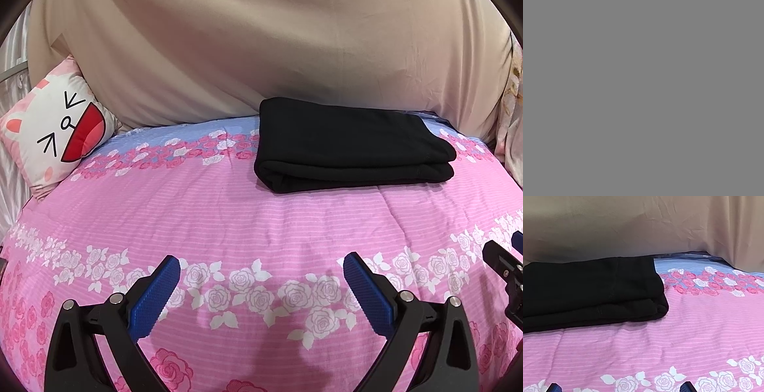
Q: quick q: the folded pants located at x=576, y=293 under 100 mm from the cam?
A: no
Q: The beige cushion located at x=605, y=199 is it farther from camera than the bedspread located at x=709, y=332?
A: yes
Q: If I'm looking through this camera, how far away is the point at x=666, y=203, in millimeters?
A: 376 mm
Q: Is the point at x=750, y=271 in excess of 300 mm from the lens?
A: yes
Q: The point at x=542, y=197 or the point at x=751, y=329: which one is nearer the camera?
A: the point at x=751, y=329
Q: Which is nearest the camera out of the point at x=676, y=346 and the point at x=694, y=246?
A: the point at x=676, y=346
